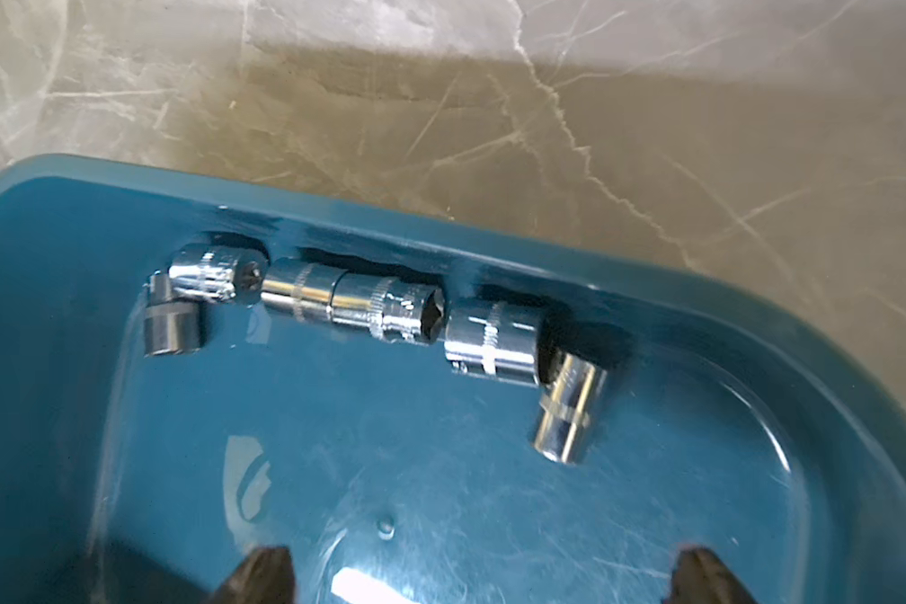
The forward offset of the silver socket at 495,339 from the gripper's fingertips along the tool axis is 6.6 cm.
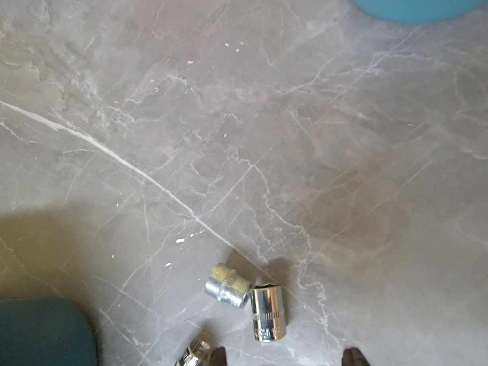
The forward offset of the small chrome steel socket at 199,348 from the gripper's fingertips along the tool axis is 4.6 cm.
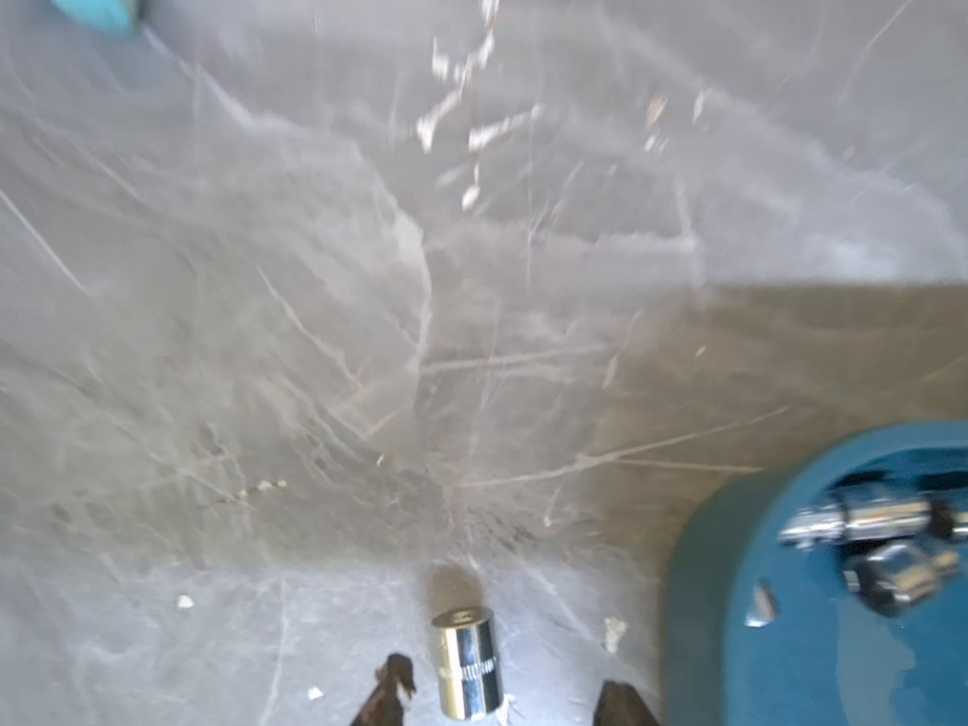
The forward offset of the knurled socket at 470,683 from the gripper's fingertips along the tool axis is 3.6 cm.
